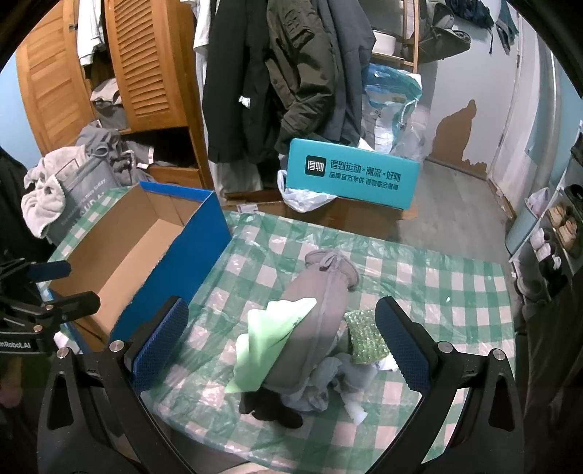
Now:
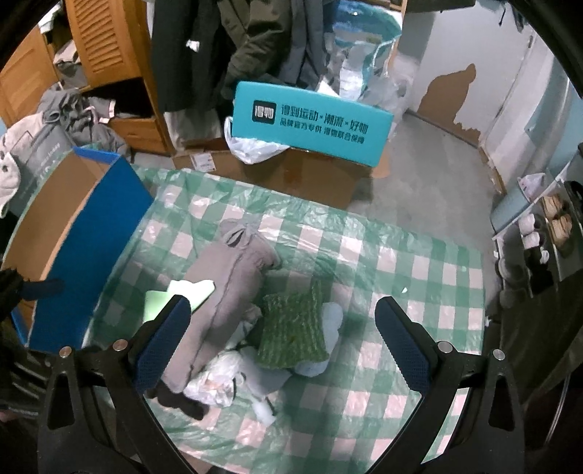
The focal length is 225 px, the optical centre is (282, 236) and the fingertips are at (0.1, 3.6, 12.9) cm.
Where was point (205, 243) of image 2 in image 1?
[288, 274]
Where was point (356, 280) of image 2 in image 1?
[412, 295]
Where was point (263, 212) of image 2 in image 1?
[335, 248]
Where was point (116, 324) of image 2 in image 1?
[203, 347]
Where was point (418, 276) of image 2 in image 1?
[456, 288]
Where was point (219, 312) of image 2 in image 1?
[325, 321]
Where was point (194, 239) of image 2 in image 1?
[277, 271]
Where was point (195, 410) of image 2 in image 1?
[294, 420]
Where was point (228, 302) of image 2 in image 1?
[330, 313]
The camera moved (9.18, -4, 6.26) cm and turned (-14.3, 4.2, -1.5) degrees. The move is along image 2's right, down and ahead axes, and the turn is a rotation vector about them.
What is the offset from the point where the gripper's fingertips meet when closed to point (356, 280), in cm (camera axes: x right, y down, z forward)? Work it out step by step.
Same point in image 1: (412, 295)
Lens distortion: too large to triangulate
Estimated depth ≈ 29.4 cm
Right of the camera ≈ 10.2 cm
Down from the camera ≈ 6.1 cm
Offset = (right, down, depth) - fingertips = (10.2, 6.1, 29.4) - (0.1, 3.6, 12.9) = (10.1, 2.5, 16.5) cm
Between the fingers? no
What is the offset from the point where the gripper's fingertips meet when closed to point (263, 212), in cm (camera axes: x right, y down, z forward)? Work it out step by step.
Same point in image 1: (335, 248)
Lens distortion: small
Corrected for the turn = (335, 248) rotated by (14.3, -4.2, 1.5) degrees = (319, 193)
Disparity in x = 319 - 263 = 56 px
Pixels from centre = 319 - 282 = 37 px
Depth = (focal length · move right - pixels from centre · move ahead) / disparity = (225 · 9.18 - 37 · 6.26) / 56 = (2065.5 - 231.62) / 56 = 1833.88 / 56 = 32.7 cm
Right of the camera = (x - centre x) · depth / focal length = (263 - 282) · 32.7 / 225 = -2.8 cm
Down from the camera = (y - centre y) · depth / focal length = (212 - 236) · 32.7 / 225 = -3.5 cm
Offset = (right, down, depth) - fingertips = (-2.8, -3.5, 32.7) - (0.1, 3.6, 12.9) = (-2.9, -7.1, 19.8) cm
Between the fingers? no
